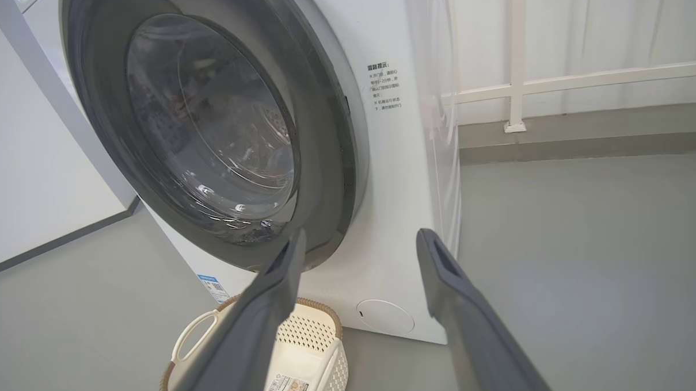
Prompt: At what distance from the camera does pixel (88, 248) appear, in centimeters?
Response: 127.3 cm

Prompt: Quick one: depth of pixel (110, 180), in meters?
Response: 1.345 m

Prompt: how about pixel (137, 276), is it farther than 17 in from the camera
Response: Yes

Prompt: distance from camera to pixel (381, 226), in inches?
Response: 15.0 in

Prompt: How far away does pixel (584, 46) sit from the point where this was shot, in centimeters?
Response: 81.9 cm

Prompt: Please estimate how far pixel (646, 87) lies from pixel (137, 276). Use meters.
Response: 1.800 m

